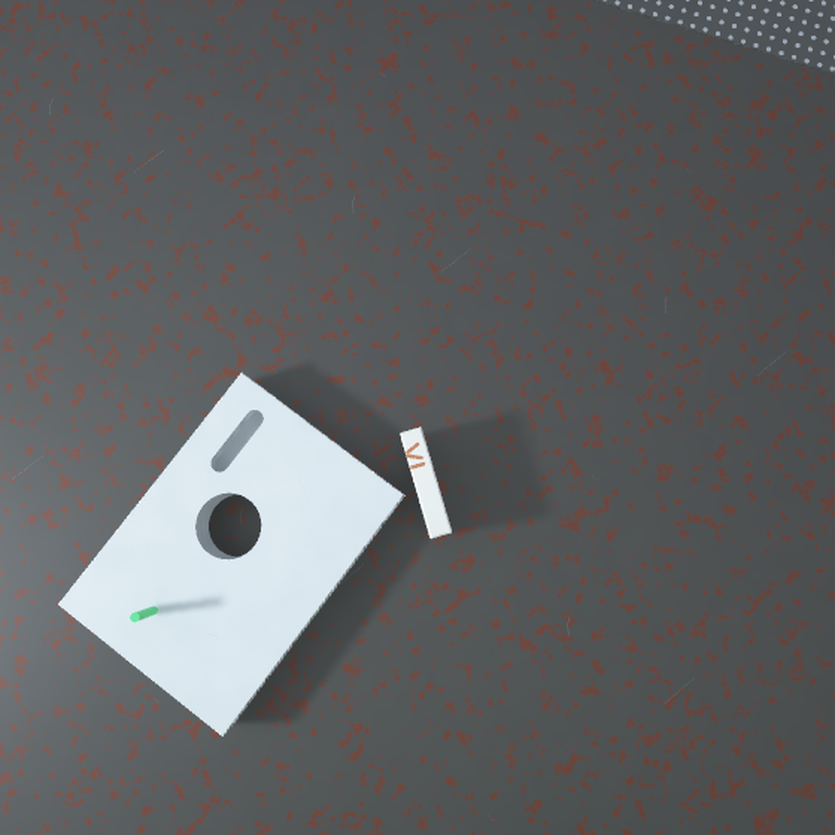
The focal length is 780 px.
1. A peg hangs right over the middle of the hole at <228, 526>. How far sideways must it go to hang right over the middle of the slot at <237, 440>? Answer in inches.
1.6 inches
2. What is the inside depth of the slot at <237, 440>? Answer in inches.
0.3 inches
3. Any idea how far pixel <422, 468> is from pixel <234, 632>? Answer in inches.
4.5 inches
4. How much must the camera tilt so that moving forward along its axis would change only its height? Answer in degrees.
7 degrees
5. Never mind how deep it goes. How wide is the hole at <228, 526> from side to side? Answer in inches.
1.2 inches
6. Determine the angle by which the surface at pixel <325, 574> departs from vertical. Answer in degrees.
90 degrees
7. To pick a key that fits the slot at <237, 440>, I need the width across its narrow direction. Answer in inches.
0.3 inches
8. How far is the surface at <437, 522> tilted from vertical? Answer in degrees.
90 degrees
